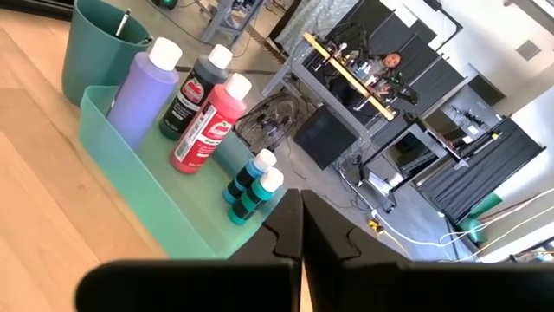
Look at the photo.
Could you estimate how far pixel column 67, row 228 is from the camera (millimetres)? 269 mm.
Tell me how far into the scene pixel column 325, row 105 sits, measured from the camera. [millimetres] 2899 mm.
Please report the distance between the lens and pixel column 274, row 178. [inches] 14.9 in.
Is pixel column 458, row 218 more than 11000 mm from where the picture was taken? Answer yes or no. No.
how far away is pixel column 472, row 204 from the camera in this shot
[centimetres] 472.9 cm.
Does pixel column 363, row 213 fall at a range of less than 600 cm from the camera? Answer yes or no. Yes.
